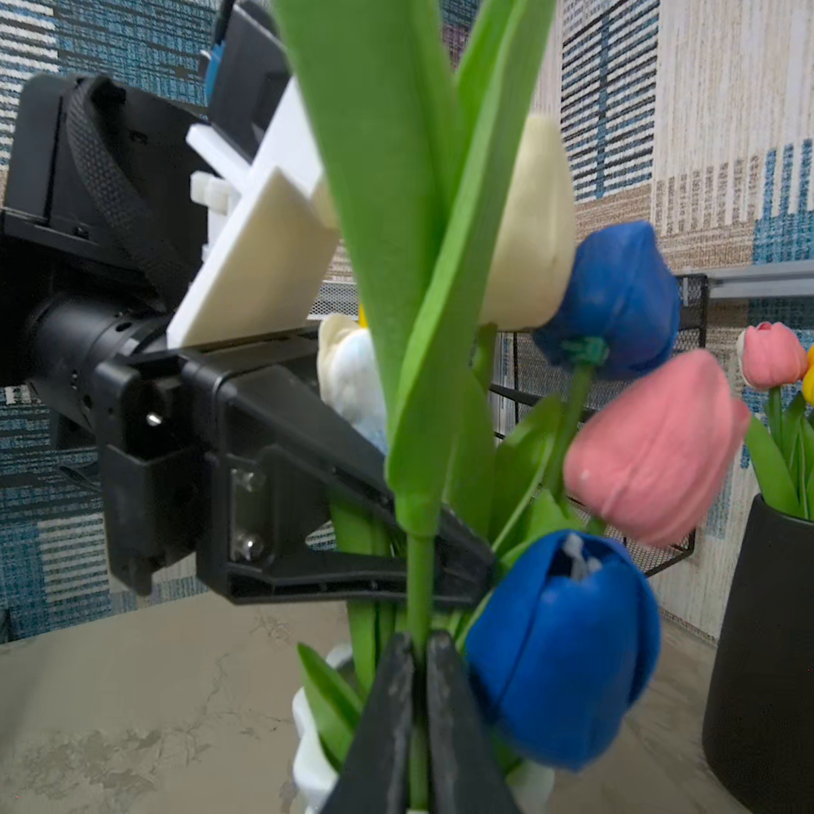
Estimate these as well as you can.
Question: To check whether a tray fits between them, you run a ruler from the pink tulip at 646,464 toward the black vase. Which way in the picture does it point, left or right?
Answer: Right

Question: When rendering a z-buffer whose values increase with distance from the camera, which has the larger value, the blue tulip at 565,637 or the black vase?
Answer: The black vase

Question: If the camera image were flipped horizontally, on which side of the blue tulip at 565,637 would the black vase appear, left or right?
Answer: Left

Question: If an object sitting exactly at the photo's centre swapped places with the blue tulip at 565,637, which way would that object move, left or right?
Answer: Right

Question: Would a camera move just long enough to touch the black vase be too short to touch the blue tulip at 565,637?
Answer: No

